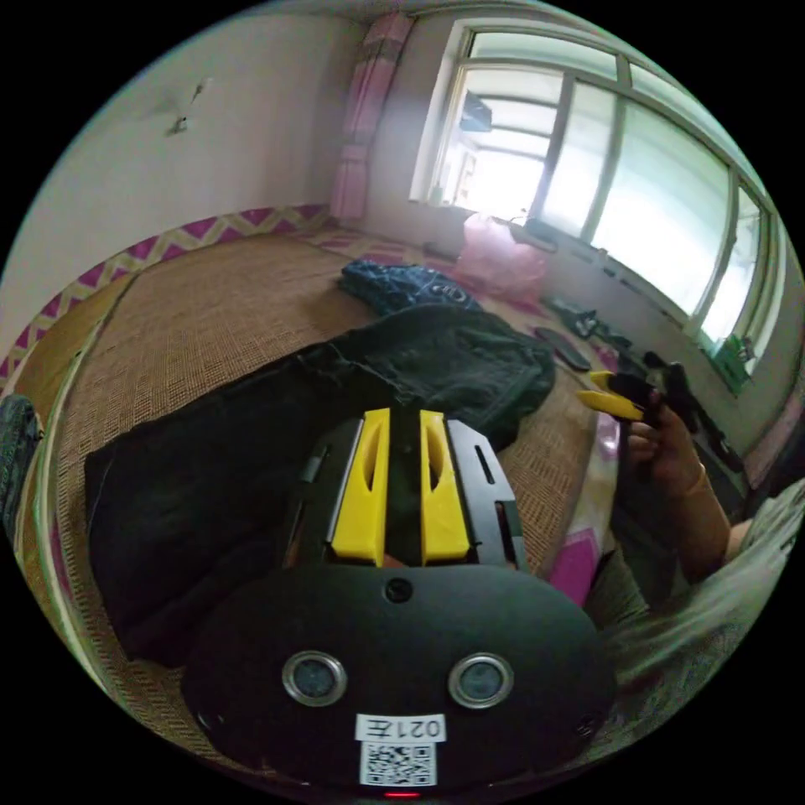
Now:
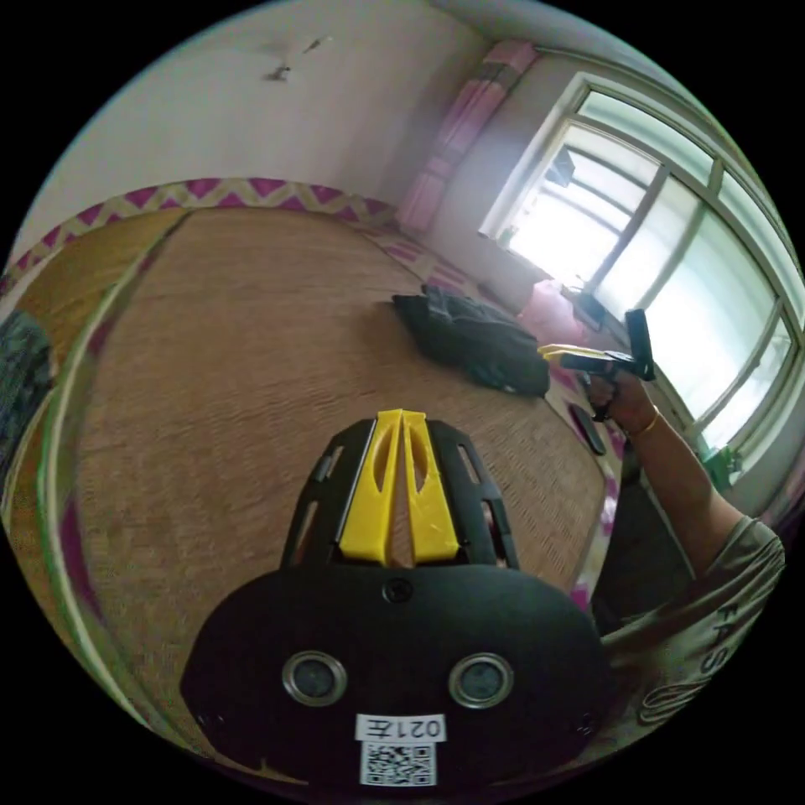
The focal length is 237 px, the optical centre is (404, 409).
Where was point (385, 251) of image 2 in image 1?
[314, 247]
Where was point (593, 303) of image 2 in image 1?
[541, 227]
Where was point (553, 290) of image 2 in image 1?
[484, 222]
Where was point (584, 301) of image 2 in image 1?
[530, 227]
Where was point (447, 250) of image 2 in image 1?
[385, 227]
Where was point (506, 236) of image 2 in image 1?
[436, 193]
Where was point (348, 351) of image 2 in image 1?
[243, 338]
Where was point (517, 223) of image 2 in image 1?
[444, 179]
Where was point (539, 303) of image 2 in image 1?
[474, 238]
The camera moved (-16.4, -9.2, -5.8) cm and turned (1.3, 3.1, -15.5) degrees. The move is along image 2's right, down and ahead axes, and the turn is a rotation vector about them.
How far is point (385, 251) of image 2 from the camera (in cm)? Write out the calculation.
Same point in image 1: (314, 247)
Lens distortion: too large to triangulate
Estimated depth ≈ 97.6 cm
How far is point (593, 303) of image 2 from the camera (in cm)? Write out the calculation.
Same point in image 1: (541, 227)
Lens distortion: too large to triangulate
Estimated depth ≈ 92.4 cm
